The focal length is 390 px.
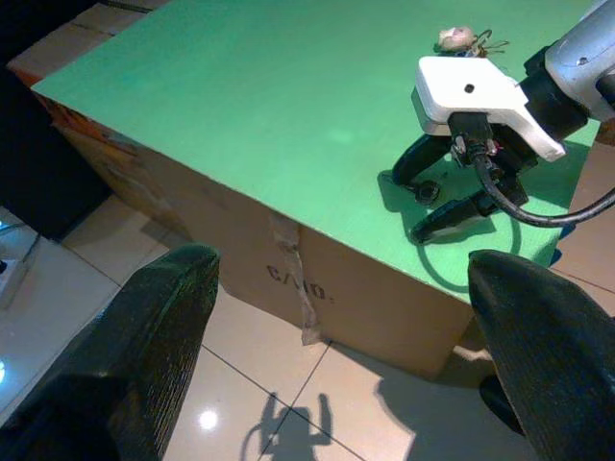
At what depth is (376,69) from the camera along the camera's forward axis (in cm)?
43.6

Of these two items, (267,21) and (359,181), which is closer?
(359,181)

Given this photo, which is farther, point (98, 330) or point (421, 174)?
point (421, 174)

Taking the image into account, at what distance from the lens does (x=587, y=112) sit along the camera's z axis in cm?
21.5

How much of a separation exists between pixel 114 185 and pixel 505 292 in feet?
3.474

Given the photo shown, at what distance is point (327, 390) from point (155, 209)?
585 millimetres

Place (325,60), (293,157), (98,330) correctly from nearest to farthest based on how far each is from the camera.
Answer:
(98,330)
(293,157)
(325,60)

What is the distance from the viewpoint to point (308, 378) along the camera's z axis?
0.791 metres

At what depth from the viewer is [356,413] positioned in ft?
2.461

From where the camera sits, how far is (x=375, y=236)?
31.3 cm

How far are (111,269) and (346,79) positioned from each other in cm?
79.9

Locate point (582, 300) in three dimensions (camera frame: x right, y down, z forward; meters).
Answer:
(0.048, 0.011, 0.069)

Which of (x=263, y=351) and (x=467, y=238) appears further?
(x=263, y=351)

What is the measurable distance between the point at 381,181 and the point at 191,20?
40.1 cm

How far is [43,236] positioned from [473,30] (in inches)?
40.90

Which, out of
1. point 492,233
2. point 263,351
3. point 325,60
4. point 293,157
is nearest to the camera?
point 492,233

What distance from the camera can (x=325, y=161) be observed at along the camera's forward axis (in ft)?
1.193

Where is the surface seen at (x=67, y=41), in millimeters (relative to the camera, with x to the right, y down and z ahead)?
(-508, -400, 788)

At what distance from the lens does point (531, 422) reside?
0.239 feet

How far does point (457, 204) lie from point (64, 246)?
1.068 m

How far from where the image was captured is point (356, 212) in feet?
1.077

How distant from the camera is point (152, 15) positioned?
22.12 inches

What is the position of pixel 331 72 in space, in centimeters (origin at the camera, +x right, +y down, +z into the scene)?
(1.9, -18.6, 44.2)
